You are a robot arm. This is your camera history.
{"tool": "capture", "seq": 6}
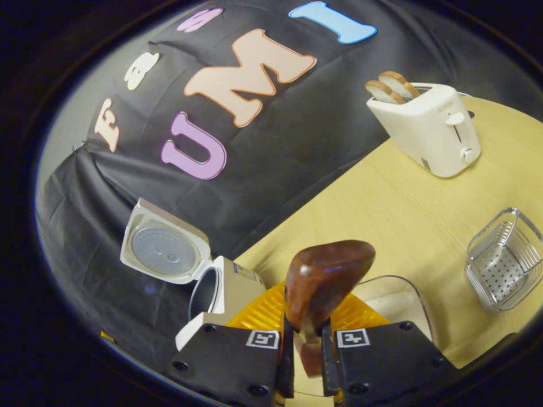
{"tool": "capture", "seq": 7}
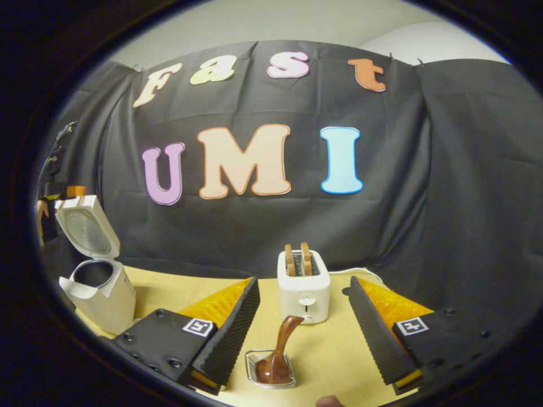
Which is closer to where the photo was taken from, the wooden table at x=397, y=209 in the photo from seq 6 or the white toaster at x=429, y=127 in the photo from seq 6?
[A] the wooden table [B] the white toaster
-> B
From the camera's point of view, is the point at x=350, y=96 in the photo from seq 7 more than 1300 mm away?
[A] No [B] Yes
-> A
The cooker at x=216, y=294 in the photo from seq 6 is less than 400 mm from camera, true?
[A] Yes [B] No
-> A
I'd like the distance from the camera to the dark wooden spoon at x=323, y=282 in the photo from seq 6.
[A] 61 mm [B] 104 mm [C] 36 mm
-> A
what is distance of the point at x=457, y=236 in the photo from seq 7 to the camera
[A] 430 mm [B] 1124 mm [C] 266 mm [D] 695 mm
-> A
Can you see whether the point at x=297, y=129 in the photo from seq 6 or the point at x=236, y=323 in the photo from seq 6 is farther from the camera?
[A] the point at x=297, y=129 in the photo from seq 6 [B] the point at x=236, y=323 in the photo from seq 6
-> A
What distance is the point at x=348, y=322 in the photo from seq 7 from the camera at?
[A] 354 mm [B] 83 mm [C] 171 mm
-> A
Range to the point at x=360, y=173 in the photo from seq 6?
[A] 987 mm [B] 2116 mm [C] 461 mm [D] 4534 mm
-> C
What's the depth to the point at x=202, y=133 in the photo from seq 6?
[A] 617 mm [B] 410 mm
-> A
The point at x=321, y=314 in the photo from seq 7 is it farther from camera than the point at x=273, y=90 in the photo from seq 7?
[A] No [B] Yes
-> A
